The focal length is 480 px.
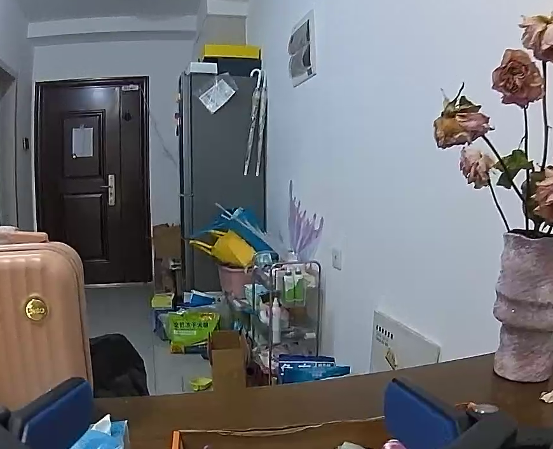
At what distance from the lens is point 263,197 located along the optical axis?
10.552 ft

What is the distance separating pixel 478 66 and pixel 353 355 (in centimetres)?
124.3

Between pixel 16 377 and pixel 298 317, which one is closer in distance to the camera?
pixel 16 377

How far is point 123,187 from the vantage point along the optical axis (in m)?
4.627

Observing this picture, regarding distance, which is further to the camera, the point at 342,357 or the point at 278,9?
the point at 278,9

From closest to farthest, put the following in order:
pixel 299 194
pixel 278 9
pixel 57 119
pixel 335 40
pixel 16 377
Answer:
pixel 16 377 < pixel 335 40 < pixel 299 194 < pixel 278 9 < pixel 57 119

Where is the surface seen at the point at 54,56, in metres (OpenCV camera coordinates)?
(-2.226, -1.769, 4.280)

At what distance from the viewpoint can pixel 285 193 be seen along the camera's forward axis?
2.783 m

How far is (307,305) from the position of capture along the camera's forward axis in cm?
224.4

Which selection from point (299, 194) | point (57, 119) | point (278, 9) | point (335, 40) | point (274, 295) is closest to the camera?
point (335, 40)

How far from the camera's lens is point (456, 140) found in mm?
508

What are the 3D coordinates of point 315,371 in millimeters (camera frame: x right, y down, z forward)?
(171, 619, 1947)

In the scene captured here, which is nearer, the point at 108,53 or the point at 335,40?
the point at 335,40

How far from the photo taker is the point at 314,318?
2.266 meters

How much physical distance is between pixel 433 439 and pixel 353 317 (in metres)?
1.851

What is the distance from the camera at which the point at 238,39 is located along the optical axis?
3.662 m

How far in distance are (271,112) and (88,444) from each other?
2.806 metres

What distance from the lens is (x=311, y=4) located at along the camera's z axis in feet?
7.289

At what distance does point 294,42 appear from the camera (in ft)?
8.095

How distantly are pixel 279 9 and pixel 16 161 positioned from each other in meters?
2.687

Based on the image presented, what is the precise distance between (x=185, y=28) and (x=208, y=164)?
210.8 centimetres

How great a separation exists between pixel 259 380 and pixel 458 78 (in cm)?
169.2

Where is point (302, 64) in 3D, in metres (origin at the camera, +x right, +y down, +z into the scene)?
(0.141, -0.830, 2.368)
